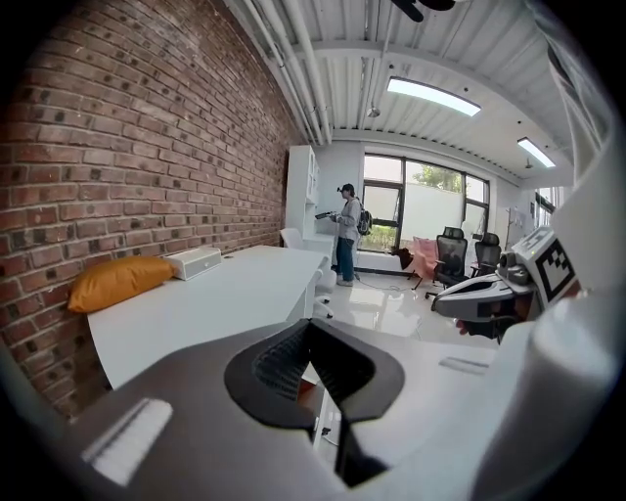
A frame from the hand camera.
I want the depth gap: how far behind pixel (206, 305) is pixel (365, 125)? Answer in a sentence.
The distance from the camera to pixel (365, 125) exceeds that to pixel (206, 305) by 191 cm.
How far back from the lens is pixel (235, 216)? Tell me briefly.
The scene depth at pixel (235, 216) is 99 cm.
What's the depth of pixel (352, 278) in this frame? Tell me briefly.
The image puts pixel (352, 278) at a depth of 234 cm.
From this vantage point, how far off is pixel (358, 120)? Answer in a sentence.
From the viewpoint of this photo, pixel (358, 120) is 217 cm away.
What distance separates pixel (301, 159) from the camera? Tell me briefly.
From the lens, pixel (301, 159) is about 161 cm away.
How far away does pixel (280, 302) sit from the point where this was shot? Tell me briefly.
The distance from the camera to pixel (280, 302) is 45 cm.
